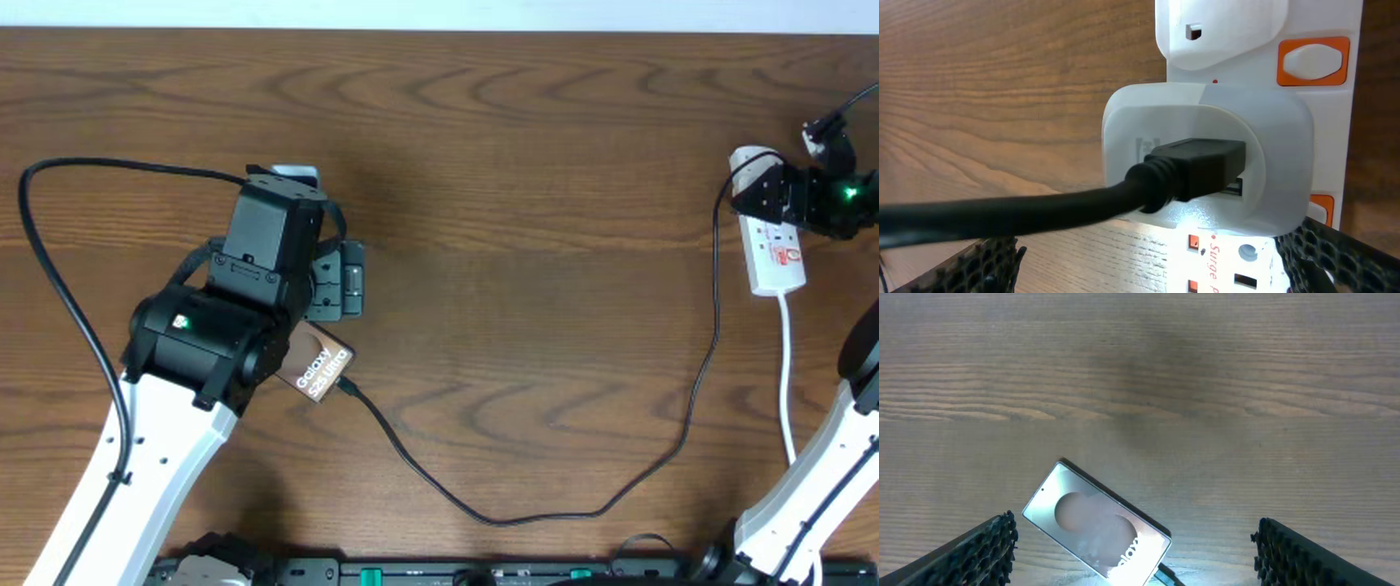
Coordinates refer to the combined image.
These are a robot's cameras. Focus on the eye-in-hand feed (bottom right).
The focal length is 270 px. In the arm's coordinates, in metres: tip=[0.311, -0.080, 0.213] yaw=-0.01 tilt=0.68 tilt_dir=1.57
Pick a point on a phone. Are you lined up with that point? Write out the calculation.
Phone: at (1096, 525)
Going straight down, the gripper lands at: (1142, 509)
Gap right in the image ≈ -0.052 m
Gap up in the image ≈ -0.018 m
Image right, in the arm's axes = (cos(yaw), sin(yaw)) = (cos(-0.01), sin(-0.01)) = (1.000, -0.010)
Image up, in the arm's axes = (-sin(yaw), cos(yaw)) = (0.010, 1.000)
Move = gap right × image right + gap up × image up = -0.052 × (1.000, -0.010) + (-0.018) × (0.010, 1.000) = (-0.052, -0.017) m
New position = tip + move = (0.311, -0.080) + (-0.052, -0.017) = (0.259, -0.097) m
Distance to move = √((-0.052)² + (-0.017)²) = 0.055 m
Lined up (within 0.02 m)? 0.055 ≥ 0.02, so no
